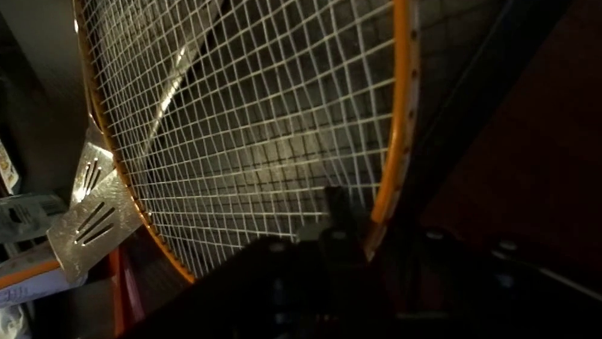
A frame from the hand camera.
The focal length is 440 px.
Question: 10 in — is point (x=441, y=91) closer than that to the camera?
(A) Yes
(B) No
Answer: A

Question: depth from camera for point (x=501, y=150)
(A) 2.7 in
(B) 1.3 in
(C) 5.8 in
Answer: C

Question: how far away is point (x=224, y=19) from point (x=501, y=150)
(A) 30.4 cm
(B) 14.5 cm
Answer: B

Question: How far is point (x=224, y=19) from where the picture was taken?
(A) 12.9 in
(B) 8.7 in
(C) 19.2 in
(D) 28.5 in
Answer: B

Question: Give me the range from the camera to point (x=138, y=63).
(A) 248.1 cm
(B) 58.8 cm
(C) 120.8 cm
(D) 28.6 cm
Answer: D

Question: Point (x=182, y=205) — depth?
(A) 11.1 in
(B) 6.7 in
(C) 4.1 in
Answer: A

